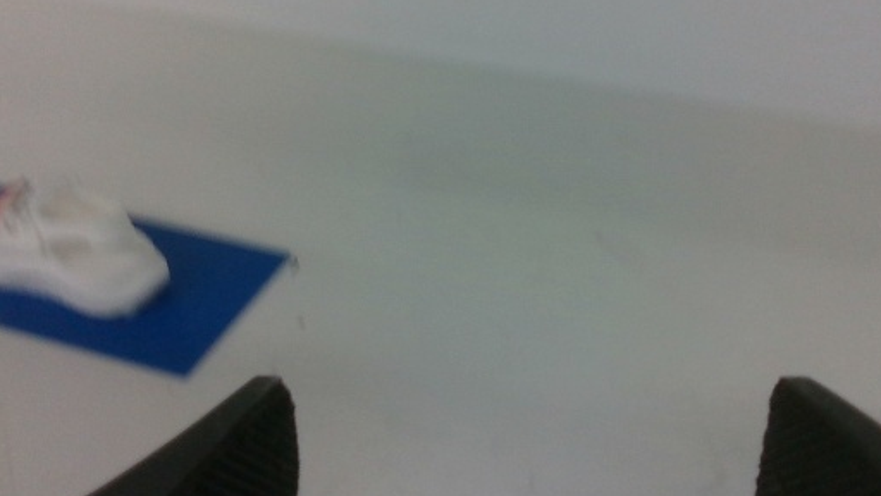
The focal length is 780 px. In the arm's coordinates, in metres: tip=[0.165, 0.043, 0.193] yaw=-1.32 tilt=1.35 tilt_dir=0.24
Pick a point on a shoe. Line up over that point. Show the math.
Shoe: at (54, 247)
Where the gripper would land: below the picture
Error right in the picture ≈ -0.221 m
Error up in the picture ≈ 0.241 m
Picture right, in the arm's axes = (cos(yaw), sin(yaw)) = (cos(-1.32), sin(-1.32)) = (0.248, -0.969)
Picture up, in the arm's axes = (-sin(yaw), cos(yaw)) = (0.969, 0.248)
Move = error right × picture right + error up × picture up = -0.221 × (0.248, -0.969) + 0.241 × (0.969, 0.248) = (0.179, 0.274) m
New position = tip + move = (0.165, 0.043) + (0.179, 0.274) = (0.344, 0.317) m
Length of the move = √(0.179² + 0.274²) = 0.327 m
Lined up before the move (within 0.02 m)? 0.327 ≥ 0.02, so no
